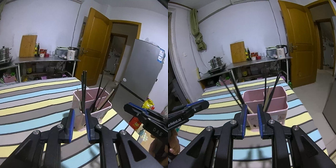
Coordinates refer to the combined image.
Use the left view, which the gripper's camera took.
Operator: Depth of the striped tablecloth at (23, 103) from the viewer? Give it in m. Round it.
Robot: 0.3m from the camera.
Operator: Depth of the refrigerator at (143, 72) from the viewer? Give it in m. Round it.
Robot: 0.9m from the camera.
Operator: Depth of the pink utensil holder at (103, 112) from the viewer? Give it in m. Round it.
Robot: 0.3m from the camera.
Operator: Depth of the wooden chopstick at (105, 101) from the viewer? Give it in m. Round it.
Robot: 0.3m from the camera.
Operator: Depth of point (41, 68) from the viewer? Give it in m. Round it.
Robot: 1.4m from the camera.
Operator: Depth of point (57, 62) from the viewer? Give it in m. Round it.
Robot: 1.5m from the camera.
